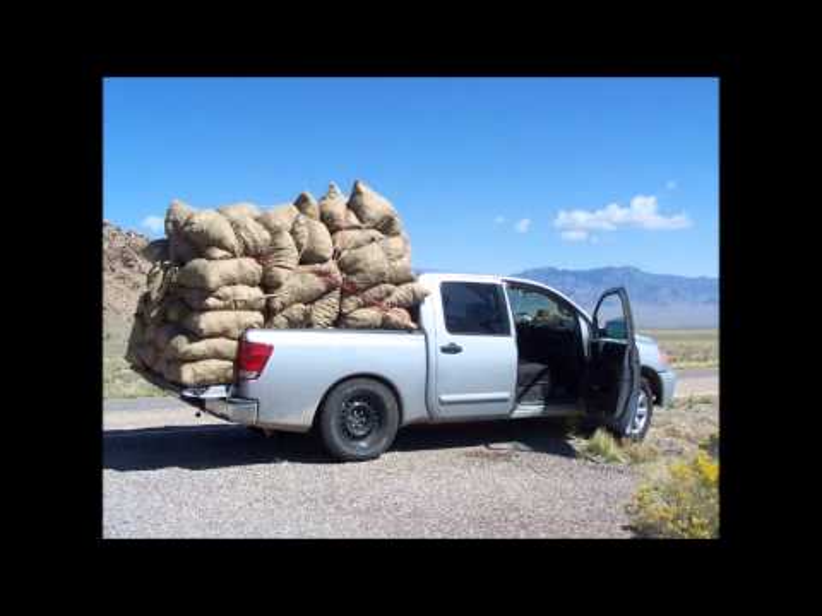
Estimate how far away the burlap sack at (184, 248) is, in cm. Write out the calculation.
Edges: (168, 248), (197, 248)
Actual span ≈ 27.4 cm
Apparent span = 197 - 168 = 29 px
Focal length ≈ 800 px
Distance from the camera = focal length · actual span / apparent span = 800 · 27.4 / 29 = 755.9 cm
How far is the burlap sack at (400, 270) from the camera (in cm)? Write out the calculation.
Edges: (387, 275), (415, 275)
Actual span ≈ 28.1 cm
Apparent span = 415 - 387 = 28 px
Distance from the camera = focal length · actual span / apparent span = 800 · 28.1 / 28 = 802.9 cm
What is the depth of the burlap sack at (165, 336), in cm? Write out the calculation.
Edges: (150, 335), (176, 335)
Actual span ≈ 24.7 cm
Apparent span = 176 - 150 = 26 px
Distance from the camera = focal length · actual span / apparent span = 800 · 24.7 / 26 = 760.0 cm
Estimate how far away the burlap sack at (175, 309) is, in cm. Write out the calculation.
Edges: (164, 311), (190, 311)
Actual span ≈ 25.0 cm
Apparent span = 190 - 164 = 26 px
Distance from the camera = focal length · actual span / apparent span = 800 · 25.0 / 26 = 769.2 cm
